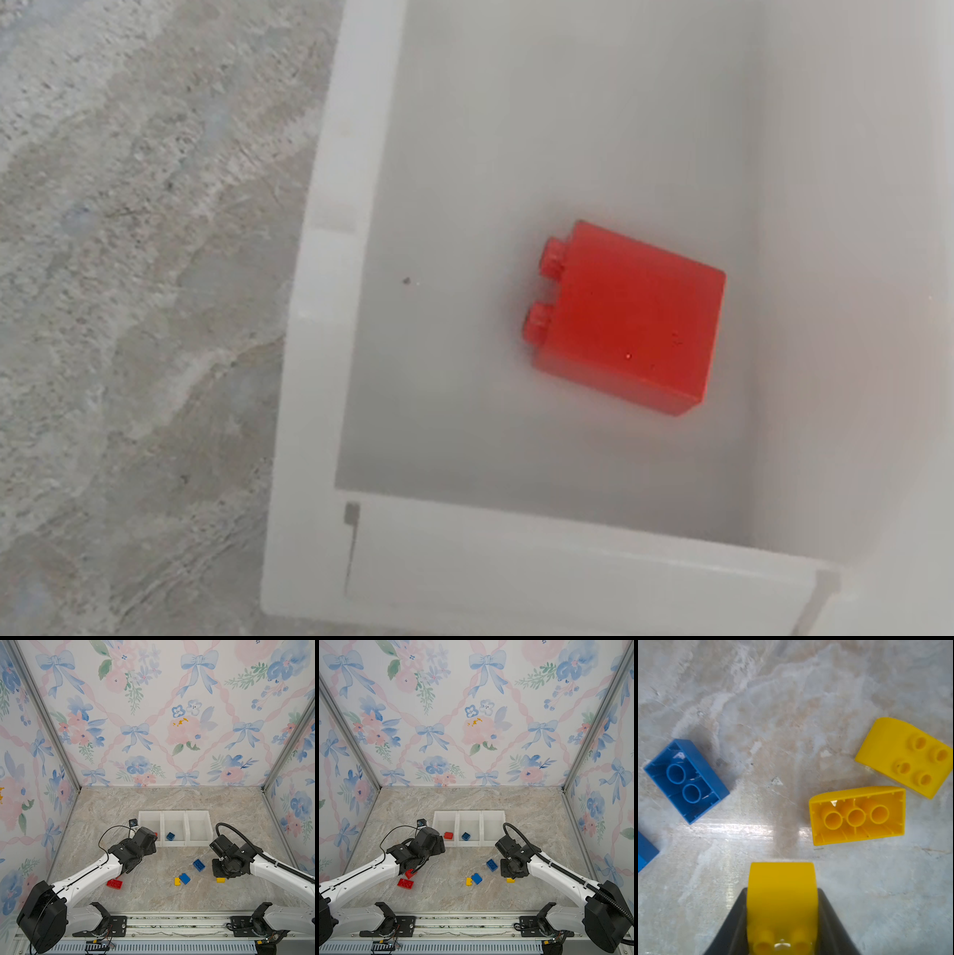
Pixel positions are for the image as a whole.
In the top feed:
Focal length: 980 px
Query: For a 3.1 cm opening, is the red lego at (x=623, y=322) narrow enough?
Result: No
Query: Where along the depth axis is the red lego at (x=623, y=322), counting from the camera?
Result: 22.6 cm
